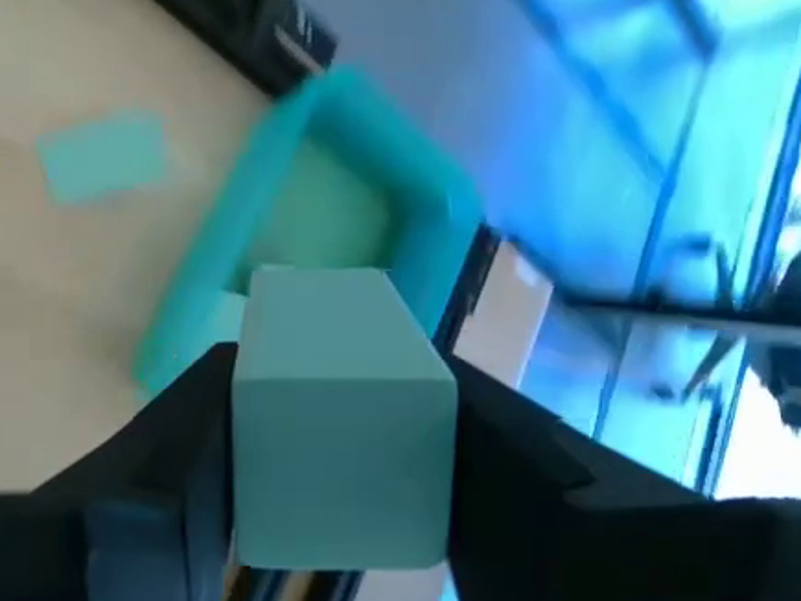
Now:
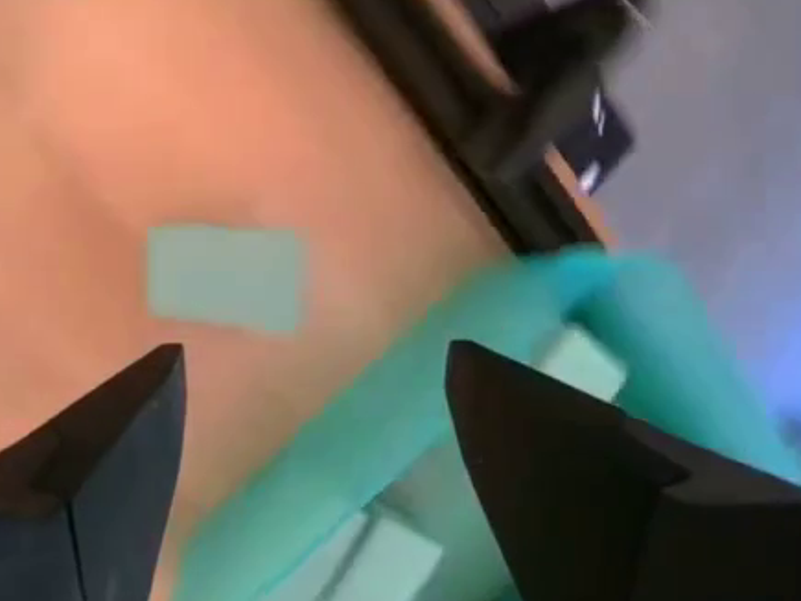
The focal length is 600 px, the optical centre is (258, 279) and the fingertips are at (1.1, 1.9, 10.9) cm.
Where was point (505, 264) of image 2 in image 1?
[267, 107]
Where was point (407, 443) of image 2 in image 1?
[243, 224]
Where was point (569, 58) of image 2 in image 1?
out of view
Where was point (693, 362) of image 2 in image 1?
[385, 130]
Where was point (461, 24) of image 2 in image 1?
out of view
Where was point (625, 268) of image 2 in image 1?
[340, 82]
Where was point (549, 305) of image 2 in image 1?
[297, 122]
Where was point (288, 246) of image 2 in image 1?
[138, 127]
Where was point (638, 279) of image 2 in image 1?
[352, 87]
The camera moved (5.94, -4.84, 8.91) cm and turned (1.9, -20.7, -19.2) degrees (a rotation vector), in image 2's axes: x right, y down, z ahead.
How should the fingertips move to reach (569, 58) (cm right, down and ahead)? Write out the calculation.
Same point in image 1: out of view, so can't triangulate
Depth ≈ 17.3 cm
Right of the camera = (x - centre x) × depth / focal length = (569 - 258) × 17.3 / 600 = 9.0 cm
Down from the camera = (y - centre y) × depth / focal length = (58 - 279) × 17.3 / 600 = -6.4 cm
From the fingertips = (right, down, depth) - fingertips = (9.0, -6.4, 17.3) - (1.1, 1.9, 10.9) = (7.9, -8.3, 6.4) cm
Between the fingers? no
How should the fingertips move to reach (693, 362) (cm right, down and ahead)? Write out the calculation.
Same point in image 1: (385, 130)
Lens distortion: small
With the camera's turn undone = (385, 130) rotated by (-1.9, 20.7, 19.2) degrees = (686, 225)
Shift in y = 225 - 362 = -137 px
Pixels from centre = 225 - 279 = -54 px
Depth = (focal length × move down - pixels from centre × move ahead) / shift = (600 × (-4.84) - (-54) × 8.91) / (-137) = (-2904 - (-481.14)) / (-137) = -2422.86 / (-137) = 17.7 cm
Right of the camera ≈ 13.0 cm
Down from the camera ≈ 2.5 cm
From the fingertips = (right, down, depth) - fingertips = (13.0, 2.5, 17.7) - (1.1, 1.9, 10.9) = (11.9, 0.6, 6.8) cm
Between the fingers? no
